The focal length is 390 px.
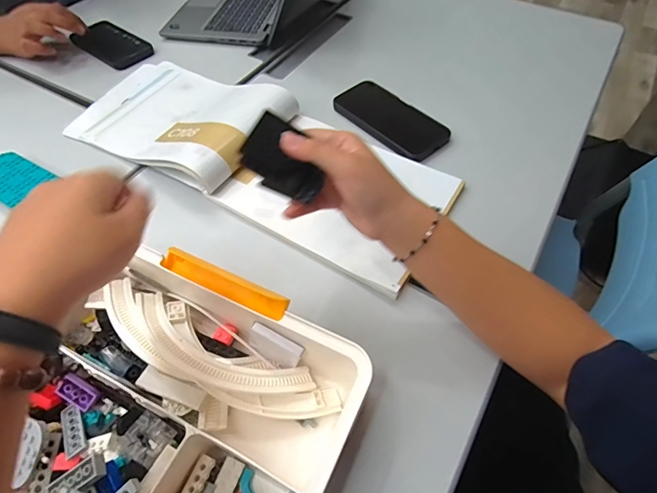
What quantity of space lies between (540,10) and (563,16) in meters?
0.043

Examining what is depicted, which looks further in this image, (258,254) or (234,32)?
(234,32)

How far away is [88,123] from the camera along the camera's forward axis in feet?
1.928

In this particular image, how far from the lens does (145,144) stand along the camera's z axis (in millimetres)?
542

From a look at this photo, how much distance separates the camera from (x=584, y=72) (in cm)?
69.5

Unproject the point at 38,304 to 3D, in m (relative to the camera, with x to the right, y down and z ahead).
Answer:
(-0.137, 0.027, 0.185)

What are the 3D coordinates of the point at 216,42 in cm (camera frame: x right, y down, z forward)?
(-20.1, -36.5, 70.3)

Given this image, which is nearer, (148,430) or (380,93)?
(148,430)

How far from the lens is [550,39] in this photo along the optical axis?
74.7 centimetres

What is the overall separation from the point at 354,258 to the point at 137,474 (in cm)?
26.8

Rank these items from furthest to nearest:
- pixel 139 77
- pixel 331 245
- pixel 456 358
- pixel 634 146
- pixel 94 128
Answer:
pixel 634 146 → pixel 139 77 → pixel 94 128 → pixel 331 245 → pixel 456 358

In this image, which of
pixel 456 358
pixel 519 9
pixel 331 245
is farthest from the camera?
pixel 519 9

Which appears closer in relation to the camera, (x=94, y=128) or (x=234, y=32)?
(x=94, y=128)

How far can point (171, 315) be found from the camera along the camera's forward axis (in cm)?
37.0

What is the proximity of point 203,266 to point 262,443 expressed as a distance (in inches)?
6.38

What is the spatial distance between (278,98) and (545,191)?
0.515 m

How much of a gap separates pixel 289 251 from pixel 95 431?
0.807 ft

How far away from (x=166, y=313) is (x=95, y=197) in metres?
0.170

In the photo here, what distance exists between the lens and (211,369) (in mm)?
334

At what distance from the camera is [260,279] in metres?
0.457

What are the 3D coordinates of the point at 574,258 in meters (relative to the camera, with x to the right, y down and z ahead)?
(0.519, 0.025, 0.832)

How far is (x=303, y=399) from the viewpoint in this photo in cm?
33.9

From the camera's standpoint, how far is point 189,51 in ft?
2.274
